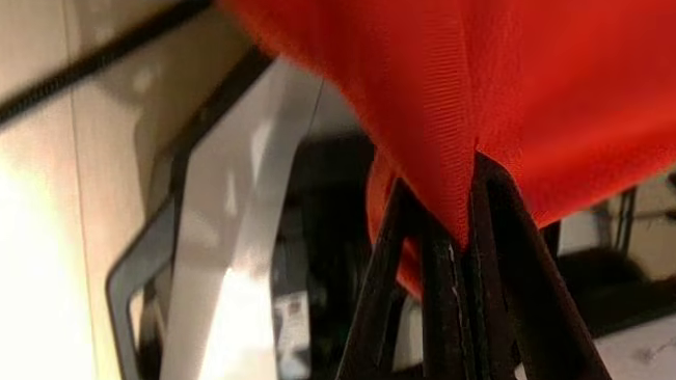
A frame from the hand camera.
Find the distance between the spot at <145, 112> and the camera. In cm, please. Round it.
The spot at <145, 112> has a depth from the camera of 77 cm.
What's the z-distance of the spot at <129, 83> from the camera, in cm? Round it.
The spot at <129, 83> is at a depth of 75 cm.
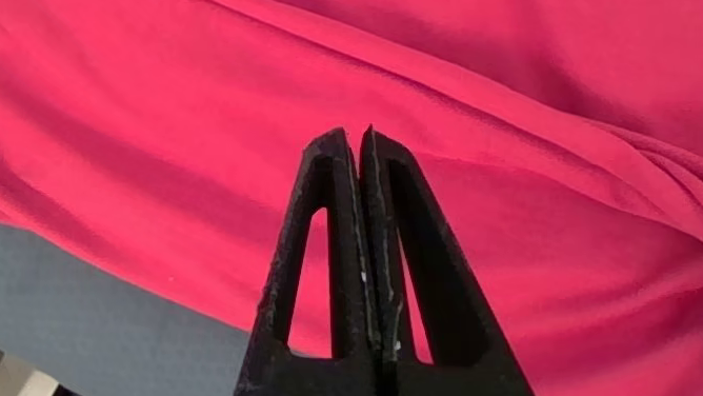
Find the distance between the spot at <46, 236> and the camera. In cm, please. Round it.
The spot at <46, 236> has a depth from the camera of 27 cm.
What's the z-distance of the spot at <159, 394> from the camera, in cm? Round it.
The spot at <159, 394> is at a depth of 30 cm.
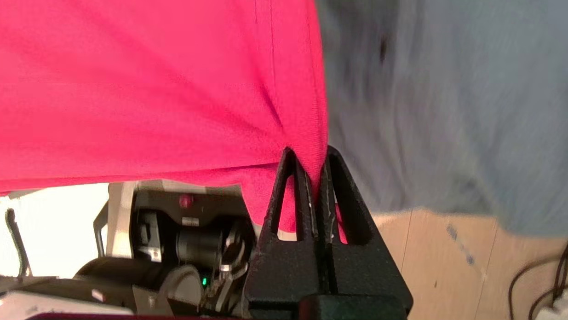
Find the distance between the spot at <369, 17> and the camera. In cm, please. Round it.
The spot at <369, 17> has a depth from the camera of 16 cm.
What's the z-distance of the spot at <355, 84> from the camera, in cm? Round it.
The spot at <355, 84> is at a depth of 18 cm.
